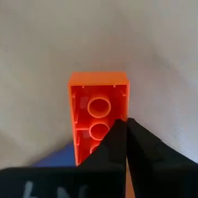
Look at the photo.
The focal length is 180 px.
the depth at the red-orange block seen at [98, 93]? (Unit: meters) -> It's roughly 0.100 meters from the lens.
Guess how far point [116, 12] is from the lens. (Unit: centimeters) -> That's 10.9 centimeters.
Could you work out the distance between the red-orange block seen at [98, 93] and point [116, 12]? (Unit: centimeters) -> About 5.2 centimeters.
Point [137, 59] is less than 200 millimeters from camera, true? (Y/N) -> Y
